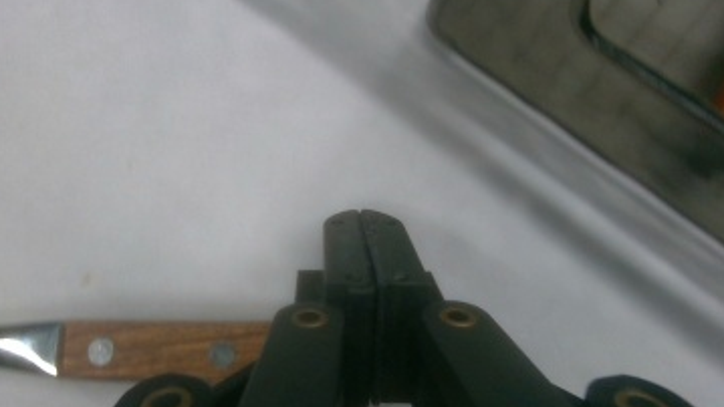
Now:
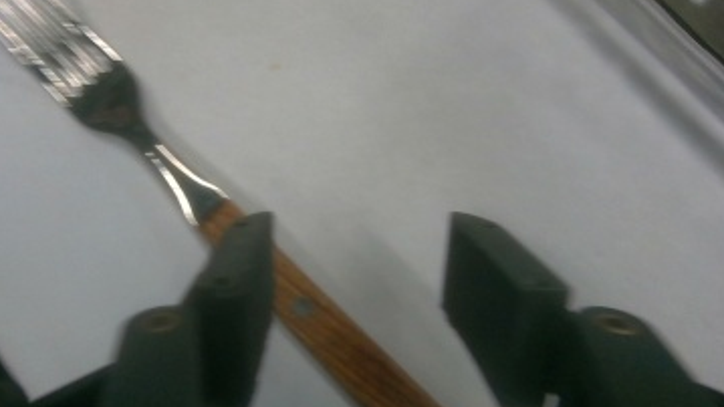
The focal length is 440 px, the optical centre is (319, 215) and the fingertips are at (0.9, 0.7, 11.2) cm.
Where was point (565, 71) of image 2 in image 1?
[458, 222]
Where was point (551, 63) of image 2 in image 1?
[439, 214]
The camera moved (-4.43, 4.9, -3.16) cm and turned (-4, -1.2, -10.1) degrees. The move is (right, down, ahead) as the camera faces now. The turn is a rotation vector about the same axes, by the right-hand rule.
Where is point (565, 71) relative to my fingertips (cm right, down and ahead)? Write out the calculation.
In image 1: (458, 222)
Lens distortion: small
Corrected for the turn = (458, 222) rotated by (4, 1.2, 10.1) degrees = (467, 217)
Shift in y = 217 − 71 = 146 px
Pixels from centre = 217 − 215 = 2 px
Depth = (focal length × move down − pixels from centre × move ahead) / shift = (440 × 4.9 − 2 × (-3.16)) / 146 = (2156 − (-6.32)) / 146 = 2162.32 / 146 = 14.8 cm
Right of the camera = (x − centre x) × depth / focal length = (565 − 319) × 14.8 / 440 = 8.3 cm
Down from the camera = (y − centre y) × depth / focal length = (71 − 215) × 14.8 / 440 = -4.8 cm
Offset = (right, down, depth) − fingertips = (8.3, -4.8, 14.8) − (0.9, 0.7, 11.2) = (7.4, -5.5, 3.6) cm
Between the fingers? no
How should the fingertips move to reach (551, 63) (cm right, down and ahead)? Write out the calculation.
In image 1: (439, 214)
Lens distortion: small
Corrected for the turn = (439, 214) rotated by (4, 1.2, 10.1) degrees = (450, 205)
Shift in y = 205 − 63 = 142 px
Pixels from centre = 205 − 215 = -10 px
Depth = (focal length × move down − pixels from centre × move ahead) / shift = (440 × 4.9 − (-10) × (-3.16)) / 142 = (2156 − 31.6) / 142 = 2124.4 / 142 = 15.0 cm
Right of the camera = (x − centre x) × depth / focal length = (551 − 319) × 15.0 / 440 = 7.9 cm
Down from the camera = (y − centre y) × depth / focal length = (63 − 215) × 15.0 / 440 = -5.2 cm
Offset = (right, down, depth) − fingertips = (7.9, -5.2, 15.0) − (0.9, 0.7, 11.2) = (7.0, -5.9, 3.8) cm
Between the fingers? no
